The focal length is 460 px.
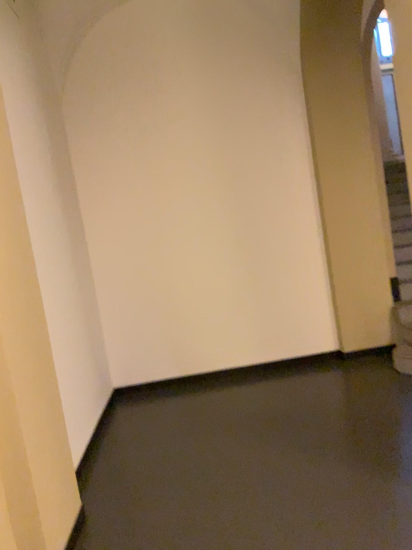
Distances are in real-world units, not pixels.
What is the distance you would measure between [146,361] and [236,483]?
6.66 ft

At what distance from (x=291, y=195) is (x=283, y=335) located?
1.38m

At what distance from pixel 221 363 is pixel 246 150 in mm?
2108

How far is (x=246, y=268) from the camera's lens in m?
4.52

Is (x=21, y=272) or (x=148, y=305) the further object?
(x=148, y=305)

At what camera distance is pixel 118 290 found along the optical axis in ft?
14.7

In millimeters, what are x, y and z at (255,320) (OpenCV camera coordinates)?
(500, 507, 4562)

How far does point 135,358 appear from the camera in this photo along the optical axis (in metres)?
4.53

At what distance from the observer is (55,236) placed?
330 centimetres

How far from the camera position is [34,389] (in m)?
2.08

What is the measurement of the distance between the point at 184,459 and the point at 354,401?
4.69ft

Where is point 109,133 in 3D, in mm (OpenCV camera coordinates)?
(-916, -1300, 4402)

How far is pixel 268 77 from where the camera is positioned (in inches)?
174

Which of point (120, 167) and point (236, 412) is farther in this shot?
point (120, 167)

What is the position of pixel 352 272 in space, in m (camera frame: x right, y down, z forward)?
(1.42, 0.04, 4.43)

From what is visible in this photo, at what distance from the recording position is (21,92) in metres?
2.67

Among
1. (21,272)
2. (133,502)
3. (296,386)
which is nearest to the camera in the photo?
(21,272)

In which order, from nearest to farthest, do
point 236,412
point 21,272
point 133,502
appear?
point 21,272
point 133,502
point 236,412

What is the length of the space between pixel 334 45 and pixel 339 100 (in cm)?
51

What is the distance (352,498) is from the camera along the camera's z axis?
2.38 meters

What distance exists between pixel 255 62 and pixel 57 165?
7.00 feet

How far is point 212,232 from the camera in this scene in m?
4.49

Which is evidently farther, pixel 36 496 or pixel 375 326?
pixel 375 326
